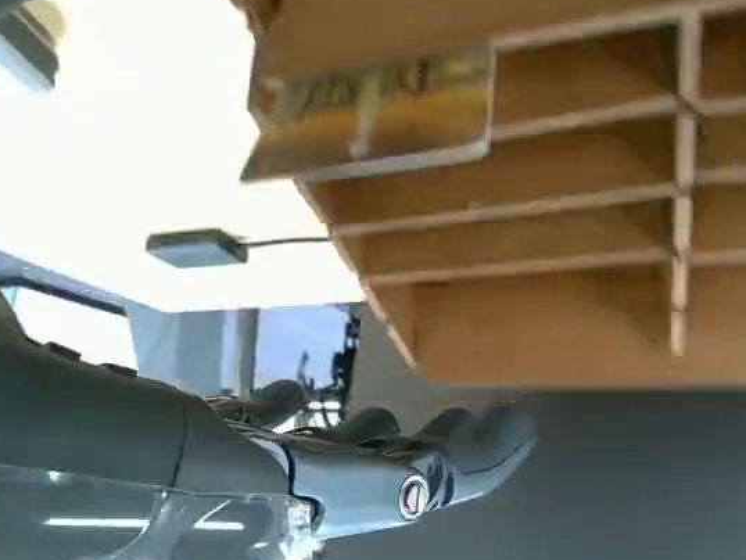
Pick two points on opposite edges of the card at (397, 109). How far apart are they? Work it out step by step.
True size ≈ 5.2 cm
Edges: (260, 134), (490, 93)
Size in the image = √((490 - 260)² + (134 - 93)²) = 234 px
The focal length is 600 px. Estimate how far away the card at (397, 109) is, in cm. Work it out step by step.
Distance from the camera = focal length · true size / size in the image = 600 · 5.2 / 234 = 13.3 cm
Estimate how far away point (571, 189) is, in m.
0.166
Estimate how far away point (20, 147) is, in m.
0.351
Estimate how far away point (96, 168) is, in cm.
37.7
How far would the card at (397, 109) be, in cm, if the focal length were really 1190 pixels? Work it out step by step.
Distance from the camera = focal length · true size / size in the image = 1190 · 5.2 / 234 = 26.4 cm
